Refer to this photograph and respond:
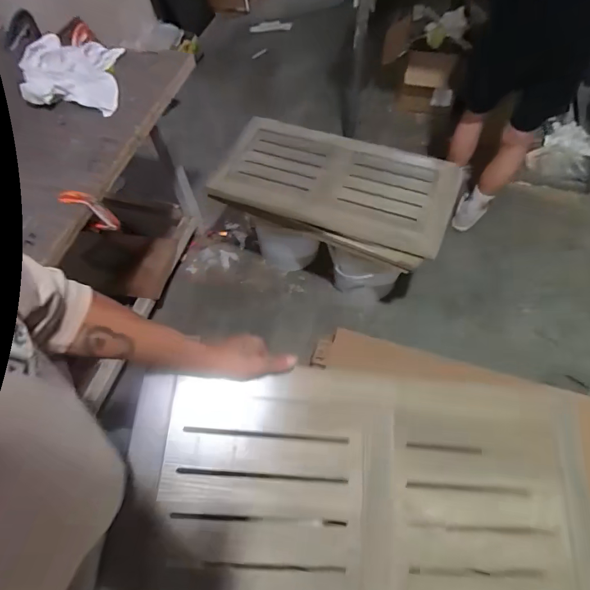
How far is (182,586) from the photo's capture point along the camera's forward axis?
520 millimetres

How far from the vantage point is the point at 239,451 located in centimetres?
59.6

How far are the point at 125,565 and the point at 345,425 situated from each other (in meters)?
0.36

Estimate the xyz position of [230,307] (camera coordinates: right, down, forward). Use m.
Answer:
(-0.267, 0.050, 1.635)

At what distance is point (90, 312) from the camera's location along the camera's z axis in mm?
474

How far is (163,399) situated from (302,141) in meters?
1.08

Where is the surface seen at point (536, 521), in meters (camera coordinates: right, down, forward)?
(0.400, 0.375, 0.653)

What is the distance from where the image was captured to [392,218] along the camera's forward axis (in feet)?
3.96

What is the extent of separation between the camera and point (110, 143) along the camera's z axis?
0.92m

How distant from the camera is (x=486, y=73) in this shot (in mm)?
1716

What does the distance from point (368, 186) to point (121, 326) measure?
3.164 ft

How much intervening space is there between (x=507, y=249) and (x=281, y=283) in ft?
2.98

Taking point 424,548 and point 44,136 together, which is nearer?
point 424,548

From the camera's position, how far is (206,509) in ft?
1.86

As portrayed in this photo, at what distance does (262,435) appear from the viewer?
60.7cm

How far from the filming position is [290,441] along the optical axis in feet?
2.01

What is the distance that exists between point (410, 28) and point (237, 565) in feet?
7.18

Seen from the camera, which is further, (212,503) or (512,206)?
(512,206)

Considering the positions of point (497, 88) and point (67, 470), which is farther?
point (497, 88)

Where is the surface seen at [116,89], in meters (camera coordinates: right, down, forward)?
(-0.458, -0.527, 1.011)

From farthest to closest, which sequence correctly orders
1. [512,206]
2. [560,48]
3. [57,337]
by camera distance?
[512,206] → [560,48] → [57,337]

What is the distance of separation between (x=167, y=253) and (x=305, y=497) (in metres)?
1.29

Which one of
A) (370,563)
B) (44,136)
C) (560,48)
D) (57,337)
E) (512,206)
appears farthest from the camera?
(512,206)
